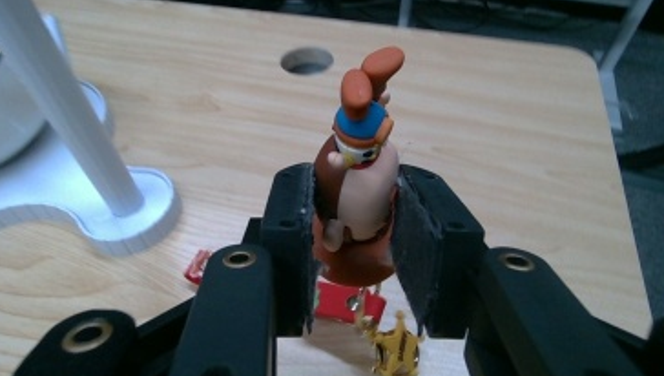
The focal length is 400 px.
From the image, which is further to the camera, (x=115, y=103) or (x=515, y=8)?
(x=515, y=8)

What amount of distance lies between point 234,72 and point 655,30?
78.35 inches

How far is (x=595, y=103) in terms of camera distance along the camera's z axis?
12.53 inches

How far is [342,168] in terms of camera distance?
9.4 cm

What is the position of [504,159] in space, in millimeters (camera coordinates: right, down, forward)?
(120, -20, 278)

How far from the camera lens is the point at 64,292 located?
21.6cm

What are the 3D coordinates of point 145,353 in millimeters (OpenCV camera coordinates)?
(-29, 26, 62)

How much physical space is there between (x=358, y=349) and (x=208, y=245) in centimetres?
10.5

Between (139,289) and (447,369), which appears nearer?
(447,369)

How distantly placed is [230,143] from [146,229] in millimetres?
95

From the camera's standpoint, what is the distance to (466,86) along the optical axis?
1.105 ft

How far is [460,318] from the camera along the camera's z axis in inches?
3.19

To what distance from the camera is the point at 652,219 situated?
3.450 feet

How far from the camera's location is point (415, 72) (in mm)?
353

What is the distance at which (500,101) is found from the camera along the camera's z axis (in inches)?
12.67

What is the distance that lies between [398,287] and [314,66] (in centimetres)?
23.9

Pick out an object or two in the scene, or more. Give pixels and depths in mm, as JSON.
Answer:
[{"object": "small cartoon figurine", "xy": [358, 198], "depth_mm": 94}]

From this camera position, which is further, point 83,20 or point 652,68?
point 652,68
